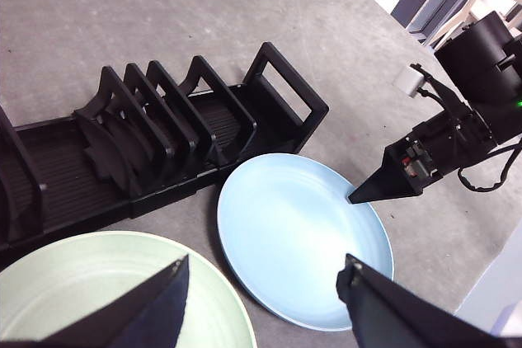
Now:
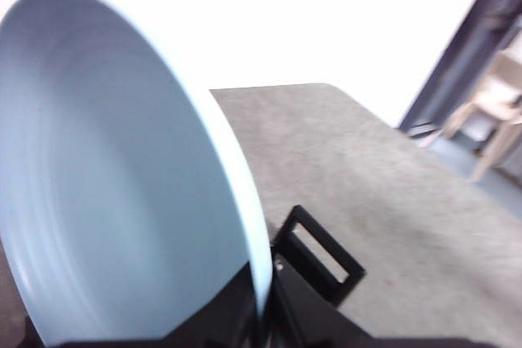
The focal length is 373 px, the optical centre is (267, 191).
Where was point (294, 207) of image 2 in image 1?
[263, 44]
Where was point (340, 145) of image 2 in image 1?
[321, 12]
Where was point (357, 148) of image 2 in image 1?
[339, 17]
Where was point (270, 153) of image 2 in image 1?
[245, 7]
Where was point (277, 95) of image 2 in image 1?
out of view
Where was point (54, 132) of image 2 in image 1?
out of view
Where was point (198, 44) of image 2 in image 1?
out of view
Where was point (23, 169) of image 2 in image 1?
out of view
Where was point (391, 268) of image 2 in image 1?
[356, 127]
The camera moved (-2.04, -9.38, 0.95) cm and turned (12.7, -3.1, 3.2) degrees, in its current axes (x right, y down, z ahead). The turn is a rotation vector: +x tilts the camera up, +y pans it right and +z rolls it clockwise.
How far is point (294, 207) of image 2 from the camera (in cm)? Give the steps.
Match in image 1: (263, 44)
Lens distortion: small
Without the rotation = (263, 44) rotated by (-12.7, 3.1, -3.2) degrees = (277, 133)
Disparity in y = 133 − 207 = -74 px
Pixels from centre = 133 − 191 = -58 px
Depth = (focal length × move down − pixels from centre × move ahead) / disparity = (373 × (-9.38) − (-58) × 0.95) / (-74) = (-3498.74 − (-55.1)) / (-74) = -3443.64 / (-74) = 46.5 cm
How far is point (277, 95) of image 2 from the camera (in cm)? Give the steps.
Match in image 1: out of view, so can't triangulate
Estimated depth ≈ 88.3 cm
